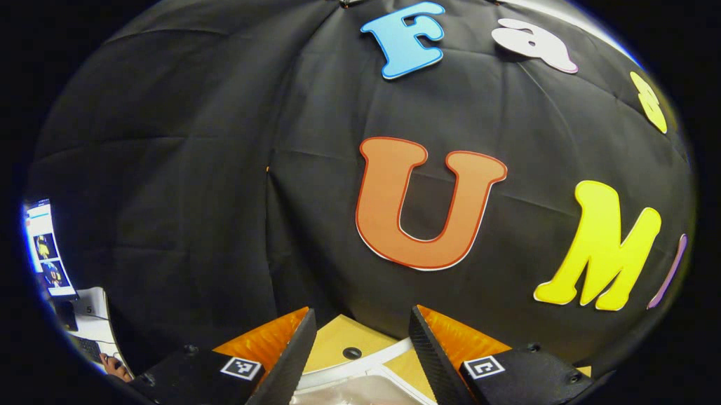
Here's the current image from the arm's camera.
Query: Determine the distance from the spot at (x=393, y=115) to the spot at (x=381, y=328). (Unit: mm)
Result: 604mm.
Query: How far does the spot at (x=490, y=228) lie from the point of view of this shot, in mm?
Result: 382mm.
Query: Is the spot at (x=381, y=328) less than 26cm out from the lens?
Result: No.
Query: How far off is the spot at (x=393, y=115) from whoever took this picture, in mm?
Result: 468mm.
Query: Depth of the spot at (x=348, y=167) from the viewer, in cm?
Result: 51.3cm.
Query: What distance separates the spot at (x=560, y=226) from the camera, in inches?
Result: 12.2in.
